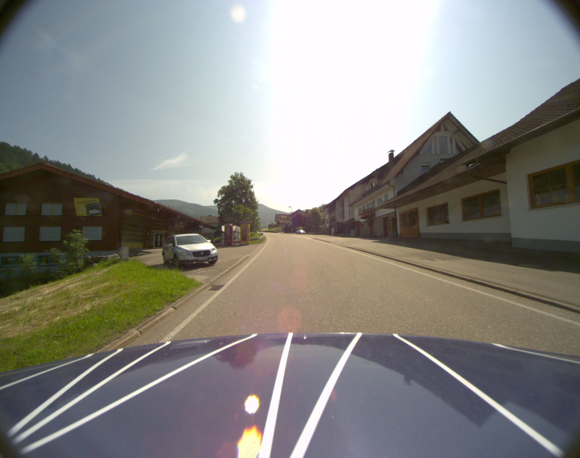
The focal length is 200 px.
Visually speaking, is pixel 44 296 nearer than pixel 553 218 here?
Yes

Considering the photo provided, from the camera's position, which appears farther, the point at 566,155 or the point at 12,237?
the point at 12,237

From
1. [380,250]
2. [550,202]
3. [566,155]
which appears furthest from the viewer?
[380,250]

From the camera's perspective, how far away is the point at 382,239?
71.9 ft

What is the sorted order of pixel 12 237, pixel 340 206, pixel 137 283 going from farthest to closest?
pixel 340 206
pixel 12 237
pixel 137 283

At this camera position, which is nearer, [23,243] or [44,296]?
[44,296]

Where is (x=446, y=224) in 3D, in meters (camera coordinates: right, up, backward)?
(11.11, 0.49, -14.53)

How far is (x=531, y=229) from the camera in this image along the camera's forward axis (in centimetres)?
830

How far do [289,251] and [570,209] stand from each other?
13.3 metres

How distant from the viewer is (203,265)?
1056 cm

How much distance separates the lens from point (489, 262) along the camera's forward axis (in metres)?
7.90

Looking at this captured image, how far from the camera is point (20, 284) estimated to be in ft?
50.3

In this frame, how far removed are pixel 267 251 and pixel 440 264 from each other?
11.2m

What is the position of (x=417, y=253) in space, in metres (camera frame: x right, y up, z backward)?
(6.71, -1.20, -10.79)

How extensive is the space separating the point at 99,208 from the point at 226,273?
22968mm

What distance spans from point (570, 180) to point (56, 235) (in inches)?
1467

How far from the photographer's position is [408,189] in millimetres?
20913

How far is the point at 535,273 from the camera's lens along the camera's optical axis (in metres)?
6.12

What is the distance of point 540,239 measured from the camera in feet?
26.2

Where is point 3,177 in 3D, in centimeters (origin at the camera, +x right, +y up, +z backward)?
(-2822, 529, -1994)

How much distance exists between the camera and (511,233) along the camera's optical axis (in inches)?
355

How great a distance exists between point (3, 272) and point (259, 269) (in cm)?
2338

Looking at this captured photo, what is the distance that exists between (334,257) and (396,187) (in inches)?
566
